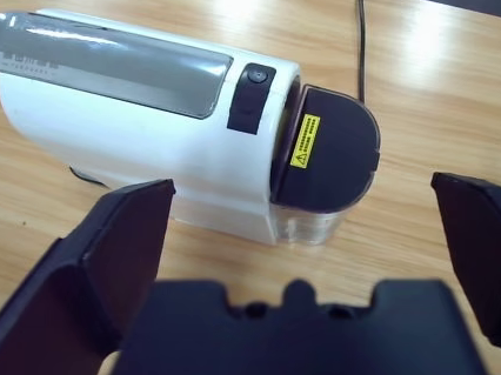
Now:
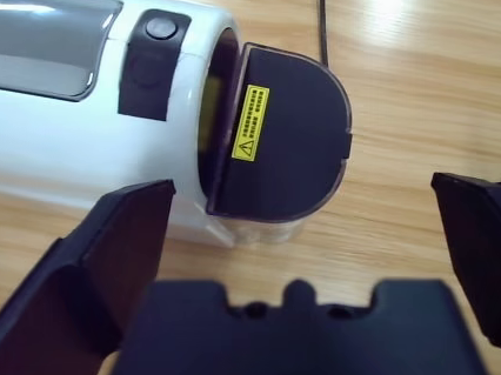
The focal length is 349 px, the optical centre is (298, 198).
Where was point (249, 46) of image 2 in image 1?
[307, 87]
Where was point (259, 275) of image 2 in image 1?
[295, 271]
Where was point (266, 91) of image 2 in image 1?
[317, 119]
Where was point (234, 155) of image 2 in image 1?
[292, 163]
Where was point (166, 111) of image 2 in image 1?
[257, 128]
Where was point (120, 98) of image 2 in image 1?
[229, 118]
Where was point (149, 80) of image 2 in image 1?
[248, 108]
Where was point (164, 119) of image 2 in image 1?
[255, 133]
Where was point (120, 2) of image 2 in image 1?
[231, 58]
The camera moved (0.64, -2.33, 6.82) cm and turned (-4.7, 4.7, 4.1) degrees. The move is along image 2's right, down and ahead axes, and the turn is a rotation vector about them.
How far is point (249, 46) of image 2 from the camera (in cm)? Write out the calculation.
Same point in image 1: (307, 87)
Lens distortion: small
With the camera's turn undone = (307, 87) rotated by (4.7, -4.7, -4.1) degrees = (269, 55)
Shift in x = 269 − 249 = 20 px
Pixels from centre = 269 − 298 = -29 px
Depth = (focal length × move right − pixels from centre × move ahead) ÷ shift = (349 × 0.64 − (-29) × 6.82) ÷ 20 = (223.36 − (-197.78)) ÷ 20 = 421.14 ÷ 20 = 21.1 cm
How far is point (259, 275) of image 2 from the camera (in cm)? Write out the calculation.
Same point in image 1: (295, 271)
Lens distortion: small
With the camera's turn undone = (295, 271) rotated by (4.7, -4.7, -4.1) degrees = (271, 243)
Shift in y = 243 − 275 = -32 px
Pixels from centre = 243 − 198 = 45 px
Depth = (focal length × move down − pixels from centre × move ahead) ÷ shift = (349 × (-2.33) − 45 × 6.82) ÷ (-32) = (-813.17 − 306.9) ÷ (-32) = -1120.07 ÷ (-32) = 35.0 cm
